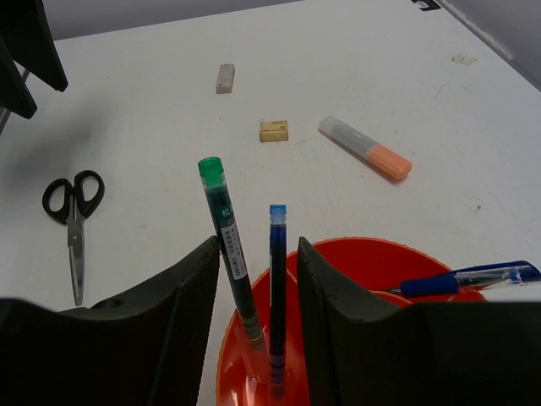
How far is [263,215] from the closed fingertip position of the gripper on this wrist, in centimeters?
18.1

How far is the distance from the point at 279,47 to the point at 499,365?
558 millimetres

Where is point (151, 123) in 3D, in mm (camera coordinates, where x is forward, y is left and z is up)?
(429, 155, 109)

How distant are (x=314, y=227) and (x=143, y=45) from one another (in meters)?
0.46

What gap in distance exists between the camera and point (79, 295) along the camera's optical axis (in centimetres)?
29.2

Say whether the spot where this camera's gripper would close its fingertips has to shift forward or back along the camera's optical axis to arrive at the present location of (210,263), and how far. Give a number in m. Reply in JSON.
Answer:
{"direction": "back", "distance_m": 0.024}

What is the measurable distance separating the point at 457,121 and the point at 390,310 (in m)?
0.40

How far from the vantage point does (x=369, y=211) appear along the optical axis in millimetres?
324

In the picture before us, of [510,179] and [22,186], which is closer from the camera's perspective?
[510,179]

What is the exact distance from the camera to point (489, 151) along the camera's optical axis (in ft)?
1.18

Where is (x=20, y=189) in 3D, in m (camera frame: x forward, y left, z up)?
(0.376, 0.287, 0.022)

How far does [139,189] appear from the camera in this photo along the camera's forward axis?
0.36m

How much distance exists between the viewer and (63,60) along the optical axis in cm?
54.6

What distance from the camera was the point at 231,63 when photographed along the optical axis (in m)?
0.50

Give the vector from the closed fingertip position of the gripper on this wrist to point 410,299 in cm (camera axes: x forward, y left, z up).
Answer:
(3.6, -8.5, -3.5)

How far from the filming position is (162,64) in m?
0.52

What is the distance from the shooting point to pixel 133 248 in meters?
0.32

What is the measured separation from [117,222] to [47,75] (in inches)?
6.37

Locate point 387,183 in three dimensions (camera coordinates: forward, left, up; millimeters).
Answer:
(343, -121, 25)

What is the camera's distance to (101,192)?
360 millimetres

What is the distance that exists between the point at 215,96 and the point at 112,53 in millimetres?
237

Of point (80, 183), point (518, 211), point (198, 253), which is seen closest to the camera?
point (198, 253)

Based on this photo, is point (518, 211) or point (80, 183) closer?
point (518, 211)

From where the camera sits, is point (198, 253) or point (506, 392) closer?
point (506, 392)

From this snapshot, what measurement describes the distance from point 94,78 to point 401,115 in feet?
1.49

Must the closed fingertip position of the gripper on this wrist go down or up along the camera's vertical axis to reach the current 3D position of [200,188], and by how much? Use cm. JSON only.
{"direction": "up", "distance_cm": 3.8}

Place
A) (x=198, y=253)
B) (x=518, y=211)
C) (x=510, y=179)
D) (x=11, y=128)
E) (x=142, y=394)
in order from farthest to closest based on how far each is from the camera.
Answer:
(x=11, y=128), (x=510, y=179), (x=518, y=211), (x=198, y=253), (x=142, y=394)
